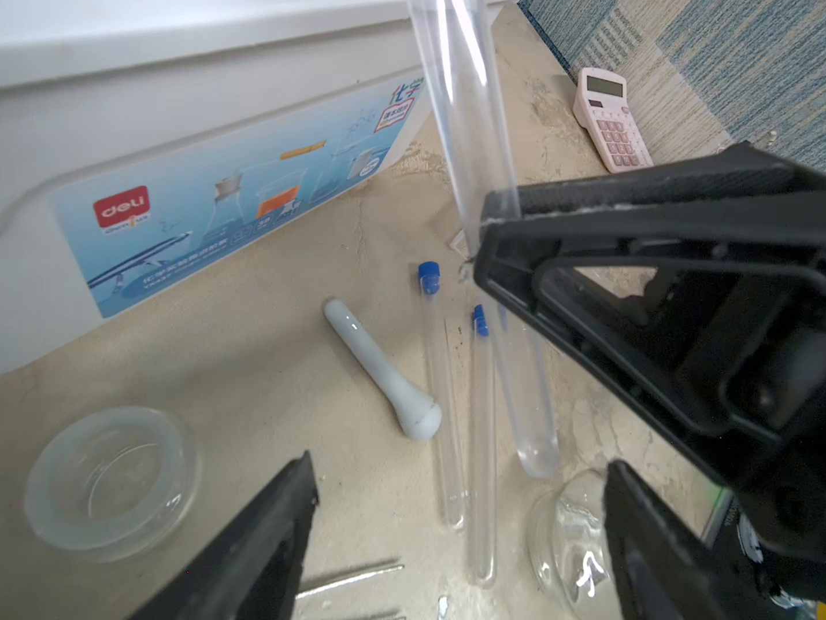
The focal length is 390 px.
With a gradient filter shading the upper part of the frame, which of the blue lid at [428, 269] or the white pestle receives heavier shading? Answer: the blue lid
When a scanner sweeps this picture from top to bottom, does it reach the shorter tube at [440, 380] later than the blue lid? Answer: yes
